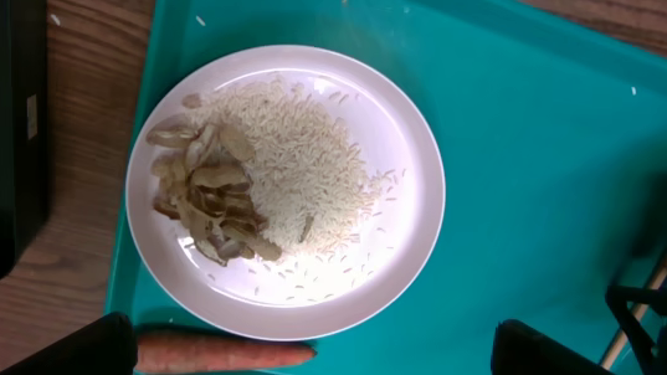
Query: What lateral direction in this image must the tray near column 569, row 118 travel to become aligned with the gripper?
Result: Left
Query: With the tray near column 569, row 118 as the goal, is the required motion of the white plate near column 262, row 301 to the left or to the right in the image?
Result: Right
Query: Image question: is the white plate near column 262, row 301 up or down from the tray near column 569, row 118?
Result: Down
